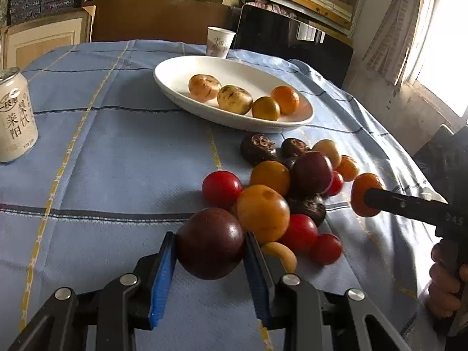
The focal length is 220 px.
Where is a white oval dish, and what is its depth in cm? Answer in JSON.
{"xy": [173, 71], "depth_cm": 33.2}
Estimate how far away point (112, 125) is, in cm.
23.8
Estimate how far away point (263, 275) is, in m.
0.083
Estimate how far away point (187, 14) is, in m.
1.027
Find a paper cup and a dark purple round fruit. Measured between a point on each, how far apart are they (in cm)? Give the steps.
Paper cup: at (220, 41), depth ≈ 46.5 cm
Dark purple round fruit: at (209, 253), depth ≈ 10.6 cm
Gap across the image ≈ 38.7 cm
Depth gap = 46.5 - 10.6 = 35.9 cm
Total distance = √(gap across the image² + depth gap²) = √(38.7² + 35.9²) = 52.8 cm
